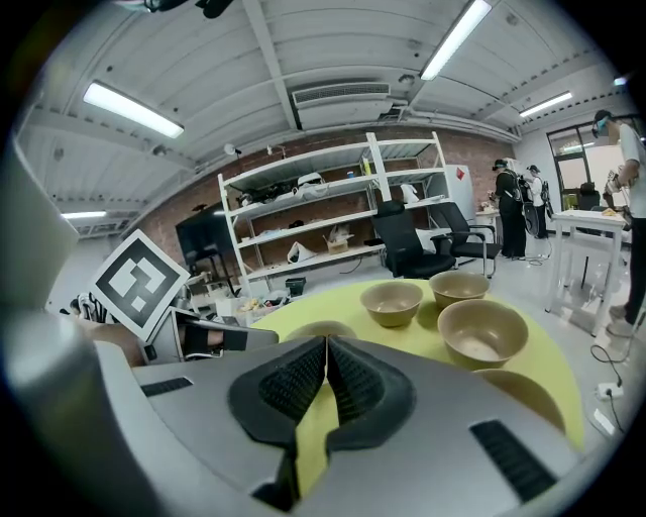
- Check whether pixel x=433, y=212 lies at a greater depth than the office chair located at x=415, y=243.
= Yes.
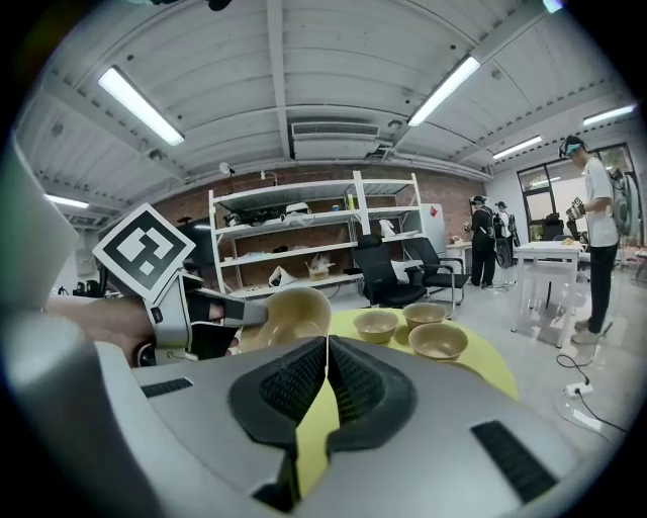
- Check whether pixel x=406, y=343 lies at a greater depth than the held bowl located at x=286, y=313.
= Yes.
